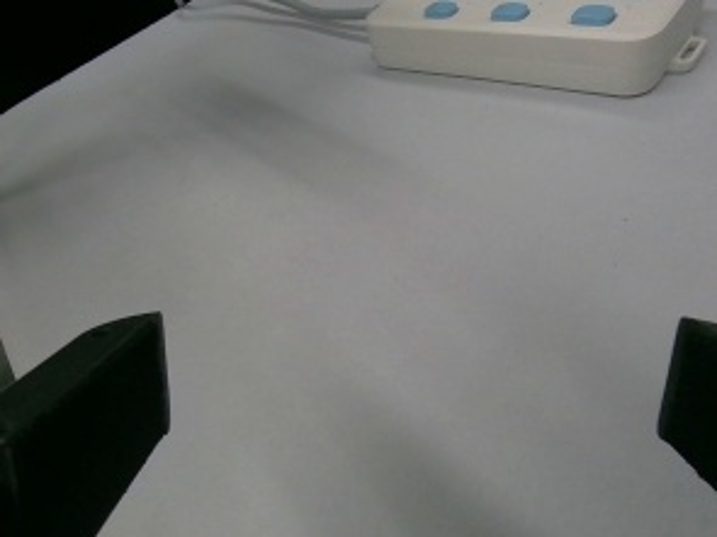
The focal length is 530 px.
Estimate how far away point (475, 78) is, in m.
0.285
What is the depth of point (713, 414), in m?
0.076
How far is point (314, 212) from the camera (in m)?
0.258
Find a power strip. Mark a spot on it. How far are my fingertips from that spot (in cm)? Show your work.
Where the fingertips would meet: pixel (400, 322), depth ≈ 11.2 cm
Power strip: pixel (572, 44), depth ≈ 23.7 cm
Forward = object depth − fingertip depth = 23.7 − 11.2 = 12.5 cm
Right of the fingertips ≈ 8.7 cm
Down from the fingertips ≈ -11.7 cm
Total distance = √(forward² + right² + down²) = √(12.5² + 8.7² + (-11.7)²) = 19.2 cm
